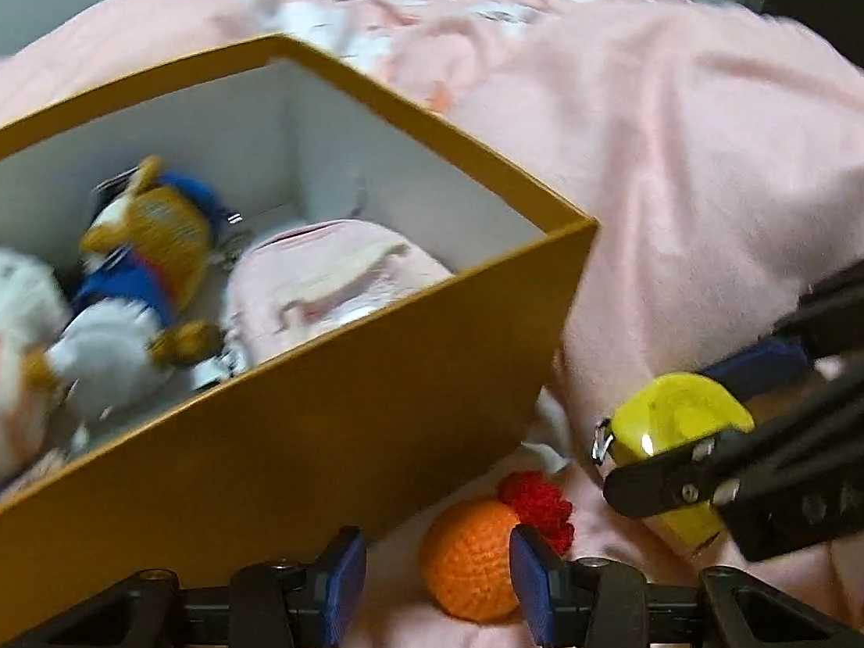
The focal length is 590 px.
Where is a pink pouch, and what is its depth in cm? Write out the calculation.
Position in the image: (315, 278)
Edges: (224, 318), (404, 237)
Apparent span = sqrt((404 - 224)^2 + (318 - 237)^2) = 197 px
True span: about 7.8 cm
Distance = focal length * true span / apparent span = 590 * 7.8 / 197 = 23.4 cm
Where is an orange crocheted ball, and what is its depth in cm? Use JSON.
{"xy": [463, 553], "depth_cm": 18.3}
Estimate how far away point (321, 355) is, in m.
0.127
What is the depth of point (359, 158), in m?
0.247
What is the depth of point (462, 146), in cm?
19.1
